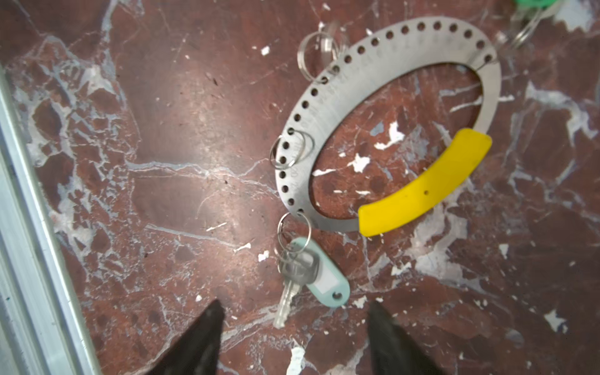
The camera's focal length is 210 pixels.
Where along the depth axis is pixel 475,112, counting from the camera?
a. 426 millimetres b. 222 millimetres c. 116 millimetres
c.
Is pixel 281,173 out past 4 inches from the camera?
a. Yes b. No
a.
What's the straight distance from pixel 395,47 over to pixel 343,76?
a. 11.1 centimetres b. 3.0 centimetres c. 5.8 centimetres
b.
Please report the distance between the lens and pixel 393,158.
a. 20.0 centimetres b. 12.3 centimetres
b.
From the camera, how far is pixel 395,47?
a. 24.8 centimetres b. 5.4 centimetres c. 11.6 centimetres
c.
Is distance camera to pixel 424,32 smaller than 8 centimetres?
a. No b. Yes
a.
